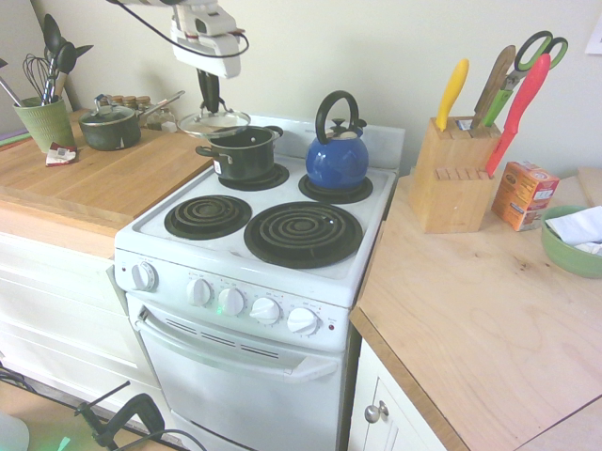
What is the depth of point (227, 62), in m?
0.689
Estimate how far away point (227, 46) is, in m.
0.678
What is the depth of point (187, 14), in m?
0.665
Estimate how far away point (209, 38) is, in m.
0.670
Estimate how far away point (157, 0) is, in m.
0.593
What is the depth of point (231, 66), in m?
0.699
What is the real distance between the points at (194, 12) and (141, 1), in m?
0.089
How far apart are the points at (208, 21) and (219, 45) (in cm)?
4.3
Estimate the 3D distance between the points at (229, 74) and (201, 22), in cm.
9.9
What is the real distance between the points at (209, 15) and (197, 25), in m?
0.029
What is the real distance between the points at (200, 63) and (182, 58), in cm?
7.6
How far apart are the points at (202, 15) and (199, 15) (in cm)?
0.5
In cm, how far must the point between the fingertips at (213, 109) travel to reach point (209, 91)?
5.0
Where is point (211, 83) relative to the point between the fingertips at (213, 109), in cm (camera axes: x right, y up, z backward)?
0.8, 3.8, 5.7
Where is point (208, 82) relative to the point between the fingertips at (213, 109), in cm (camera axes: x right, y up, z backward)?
0.2, 3.9, 5.8
